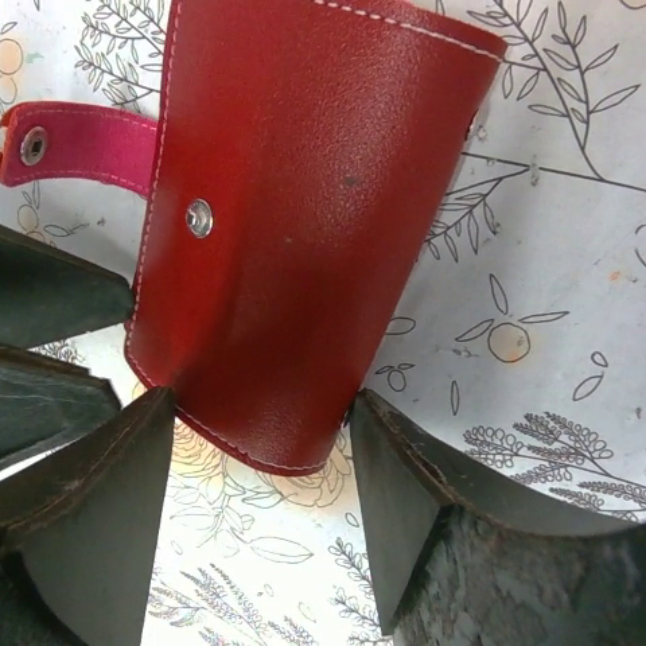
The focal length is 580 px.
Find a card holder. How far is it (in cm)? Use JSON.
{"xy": [294, 202], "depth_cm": 12.1}
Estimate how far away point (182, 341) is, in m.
0.15
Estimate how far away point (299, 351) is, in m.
0.13
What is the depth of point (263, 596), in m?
0.18
